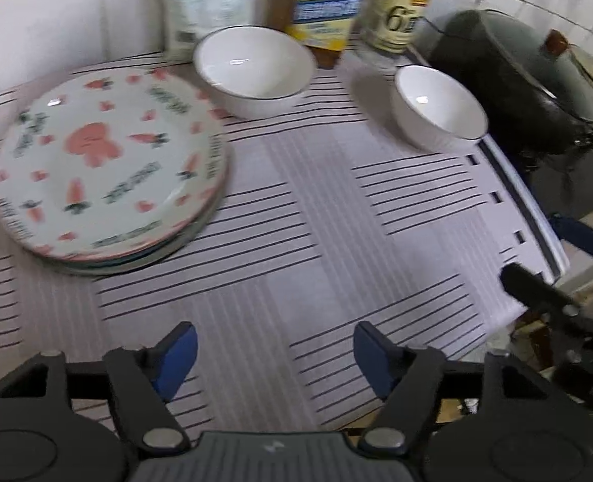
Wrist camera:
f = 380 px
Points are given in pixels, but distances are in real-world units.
| the spot at pixel [439, 132] to the spot at pixel [97, 209] straight line | 321 mm |
| viewer distance to the spot at pixel [428, 50] | 602 mm |
| farther object (the spot at pixel [439, 132] | the spot at pixel [529, 144]) | the spot at pixel [529, 144] |
